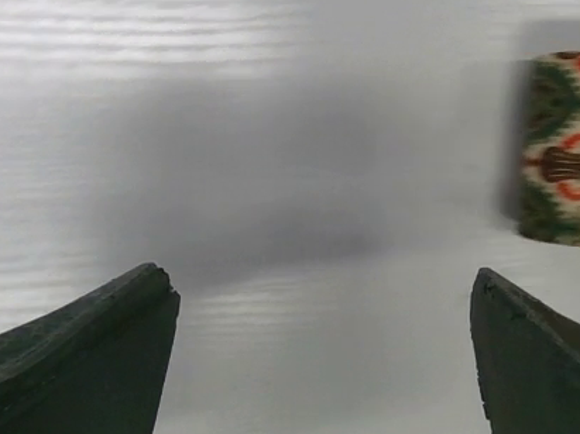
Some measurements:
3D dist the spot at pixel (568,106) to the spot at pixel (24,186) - 170 millimetres
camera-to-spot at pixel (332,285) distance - 218 millimetres
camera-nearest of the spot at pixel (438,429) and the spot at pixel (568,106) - The spot at pixel (568,106)
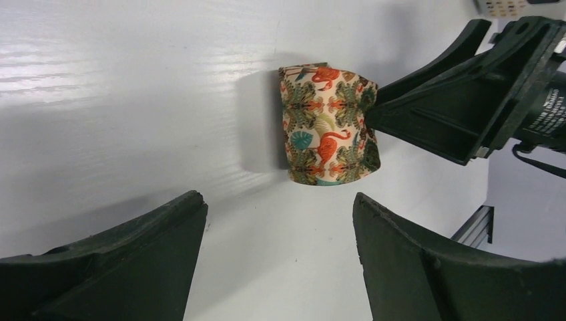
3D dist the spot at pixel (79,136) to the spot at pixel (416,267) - 146 millimetres
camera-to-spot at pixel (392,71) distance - 309 millimetres
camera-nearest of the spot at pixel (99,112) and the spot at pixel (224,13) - The spot at pixel (99,112)
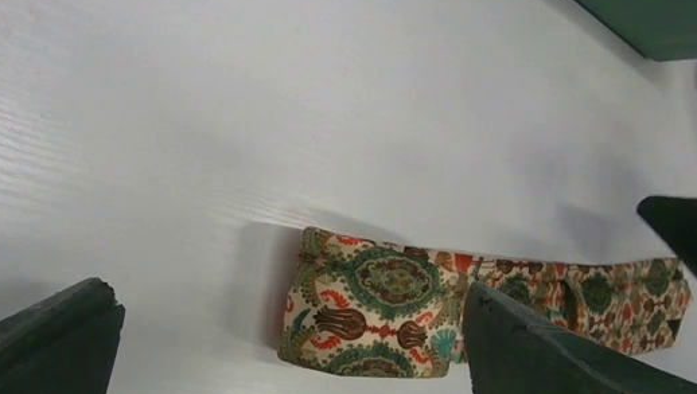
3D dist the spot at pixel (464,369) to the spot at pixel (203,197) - 185 millimetres
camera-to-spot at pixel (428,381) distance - 298 millimetres
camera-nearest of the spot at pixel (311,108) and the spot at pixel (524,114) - The spot at pixel (311,108)
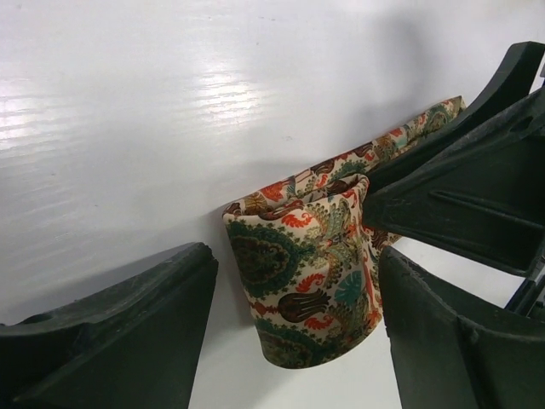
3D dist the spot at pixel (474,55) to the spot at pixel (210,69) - 281 millimetres
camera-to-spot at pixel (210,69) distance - 155 millimetres
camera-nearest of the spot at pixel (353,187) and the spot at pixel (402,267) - The spot at pixel (402,267)
